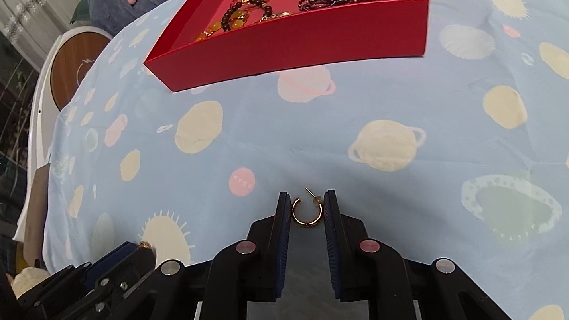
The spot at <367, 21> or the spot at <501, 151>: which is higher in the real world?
spot at <367, 21>
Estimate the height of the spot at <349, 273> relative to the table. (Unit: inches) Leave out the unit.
2
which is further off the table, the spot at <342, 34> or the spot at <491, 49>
spot at <342, 34>
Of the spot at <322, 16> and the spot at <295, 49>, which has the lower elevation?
spot at <295, 49>
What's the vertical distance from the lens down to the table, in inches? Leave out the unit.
5
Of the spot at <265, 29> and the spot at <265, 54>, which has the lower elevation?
spot at <265, 54>
